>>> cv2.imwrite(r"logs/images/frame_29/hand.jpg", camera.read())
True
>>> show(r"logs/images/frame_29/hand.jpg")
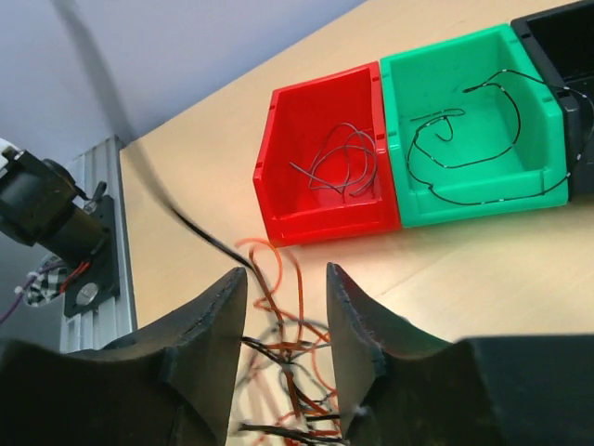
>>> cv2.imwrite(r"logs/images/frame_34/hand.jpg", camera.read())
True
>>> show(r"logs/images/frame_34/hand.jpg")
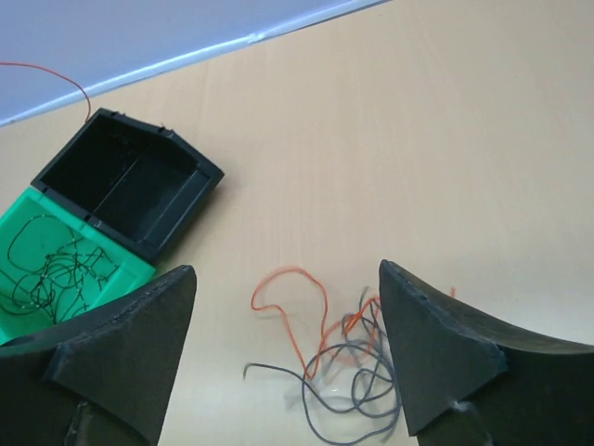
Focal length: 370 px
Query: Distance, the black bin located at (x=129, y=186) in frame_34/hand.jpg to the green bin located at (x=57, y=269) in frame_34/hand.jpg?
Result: 0.128 m
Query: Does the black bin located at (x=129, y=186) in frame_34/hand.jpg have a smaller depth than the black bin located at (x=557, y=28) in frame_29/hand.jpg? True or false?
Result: false
